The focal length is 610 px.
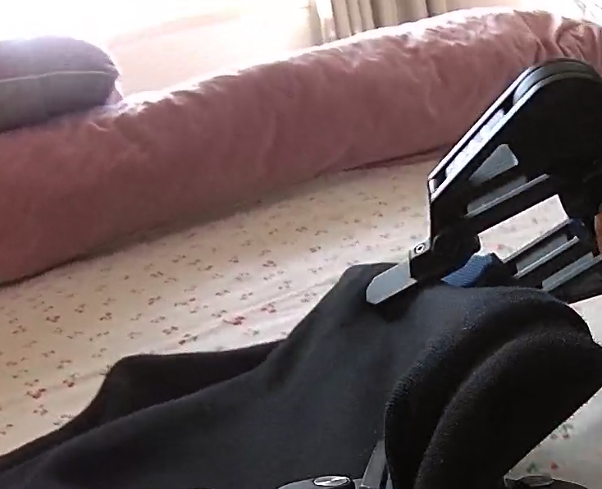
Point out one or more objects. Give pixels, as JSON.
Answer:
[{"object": "black pants", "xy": [241, 419]}]

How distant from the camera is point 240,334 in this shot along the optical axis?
41.1cm

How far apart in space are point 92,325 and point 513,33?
0.809 meters

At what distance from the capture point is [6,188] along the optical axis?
26.03 inches

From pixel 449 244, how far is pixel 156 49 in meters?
2.423

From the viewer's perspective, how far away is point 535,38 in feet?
3.103

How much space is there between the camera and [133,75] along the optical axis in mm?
2434

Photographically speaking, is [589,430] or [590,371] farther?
[589,430]

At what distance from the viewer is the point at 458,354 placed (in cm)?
9.8

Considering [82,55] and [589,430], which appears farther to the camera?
[82,55]

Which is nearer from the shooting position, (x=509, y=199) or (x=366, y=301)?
(x=509, y=199)

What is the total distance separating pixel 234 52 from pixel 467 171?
242.6 cm

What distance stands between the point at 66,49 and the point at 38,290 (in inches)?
12.89

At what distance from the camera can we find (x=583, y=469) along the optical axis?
0.686ft

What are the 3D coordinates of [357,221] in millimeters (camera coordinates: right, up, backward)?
(56, 23, -613)

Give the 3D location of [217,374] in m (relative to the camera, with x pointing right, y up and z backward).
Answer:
(-0.045, -0.066, -0.313)

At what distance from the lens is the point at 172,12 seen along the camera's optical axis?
2.412 m

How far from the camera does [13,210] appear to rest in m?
0.662
